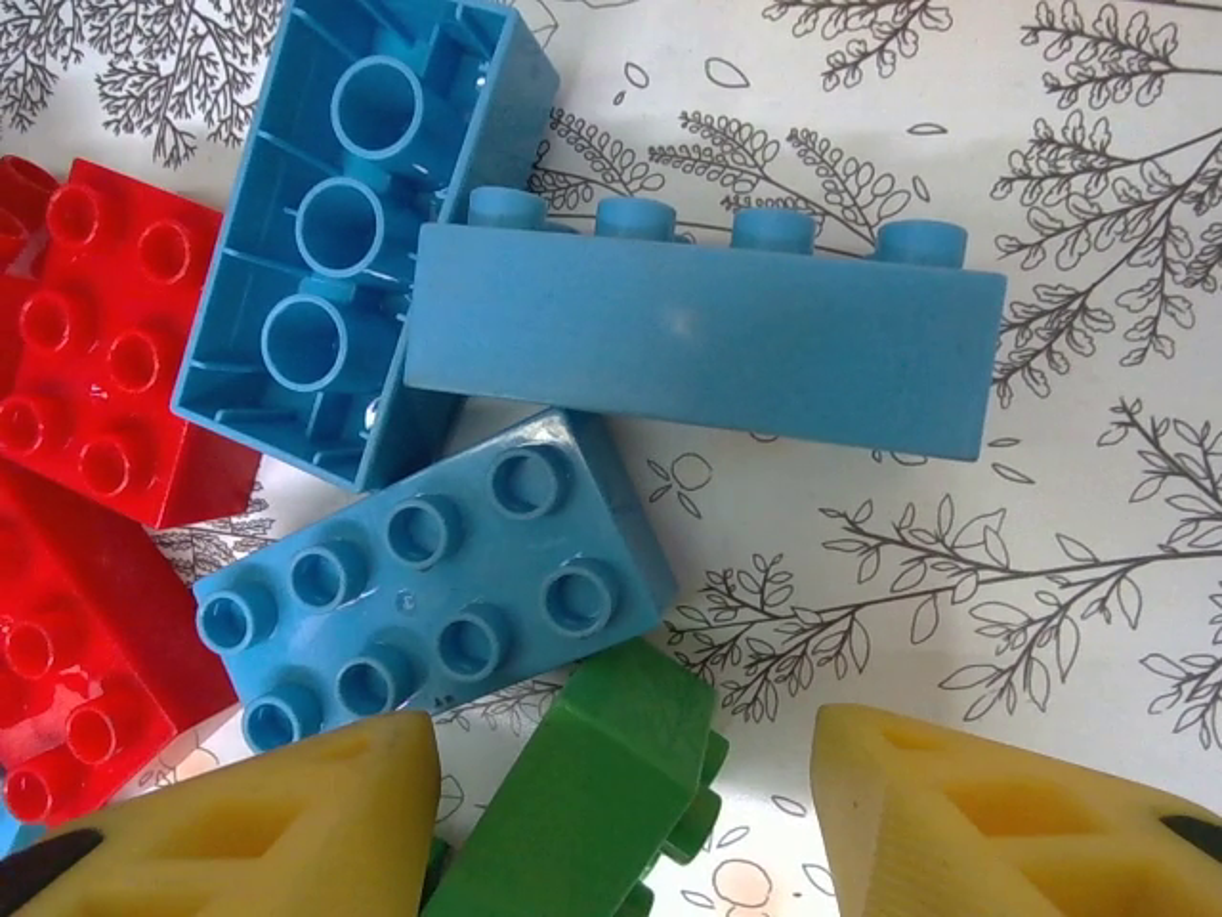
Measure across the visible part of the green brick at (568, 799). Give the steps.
Actual size ~ 1.9 cm
Edge pixels: (515, 766), (657, 856)
Size in pixels = sqrt((657 - 515)**2 + (856 - 766)**2) = 168 px
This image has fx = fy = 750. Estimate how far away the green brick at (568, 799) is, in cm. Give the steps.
Distance from the camera = focal length * actual size / size in pixels = 750 * 1.9 / 168 = 8.5 cm
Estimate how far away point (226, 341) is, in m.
0.10
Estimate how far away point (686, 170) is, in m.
0.11
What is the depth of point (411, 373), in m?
0.09
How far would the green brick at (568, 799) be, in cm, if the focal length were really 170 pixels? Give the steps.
Distance from the camera = focal length * actual size / size in pixels = 170 * 1.9 / 168 = 1.9 cm
